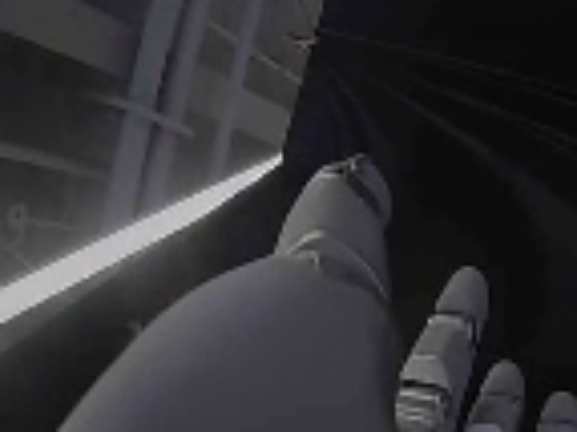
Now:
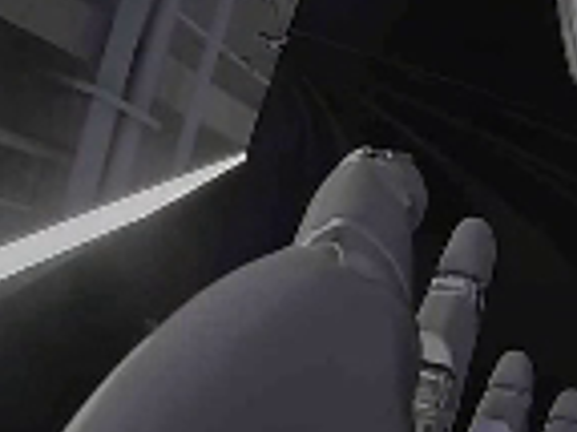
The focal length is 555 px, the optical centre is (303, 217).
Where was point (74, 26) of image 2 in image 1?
[103, 42]
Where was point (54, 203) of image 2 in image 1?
[93, 220]
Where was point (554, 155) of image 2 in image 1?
out of view
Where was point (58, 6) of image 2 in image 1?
[86, 24]
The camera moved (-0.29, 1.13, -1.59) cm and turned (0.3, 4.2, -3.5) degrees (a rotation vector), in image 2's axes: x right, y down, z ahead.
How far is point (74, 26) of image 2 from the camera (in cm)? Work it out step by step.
In image 1: (103, 42)
Lens distortion: too large to triangulate
Depth ≈ 233.0 cm
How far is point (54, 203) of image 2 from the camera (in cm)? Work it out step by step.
In image 1: (93, 220)
Lens distortion: too large to triangulate
Depth ≈ 250.8 cm
